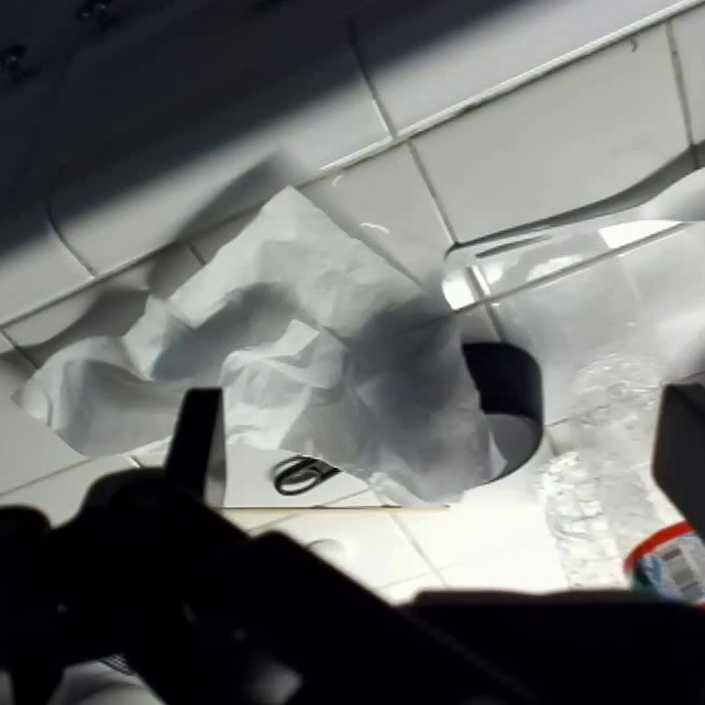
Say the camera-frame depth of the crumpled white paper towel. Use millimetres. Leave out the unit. 422
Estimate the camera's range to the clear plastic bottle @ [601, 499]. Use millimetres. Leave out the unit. 431
